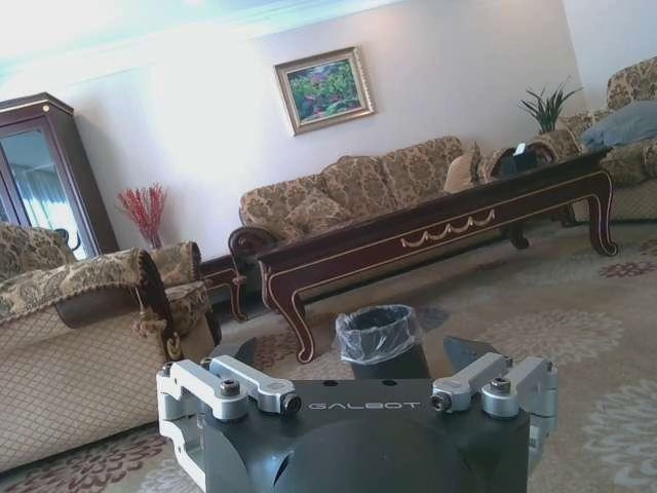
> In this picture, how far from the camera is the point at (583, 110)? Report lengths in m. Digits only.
3.970
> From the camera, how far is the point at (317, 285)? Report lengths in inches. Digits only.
67.8
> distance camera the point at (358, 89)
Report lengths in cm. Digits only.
375.5
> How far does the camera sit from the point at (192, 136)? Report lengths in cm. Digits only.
359.4
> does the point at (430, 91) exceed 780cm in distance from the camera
No
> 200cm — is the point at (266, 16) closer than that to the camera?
No
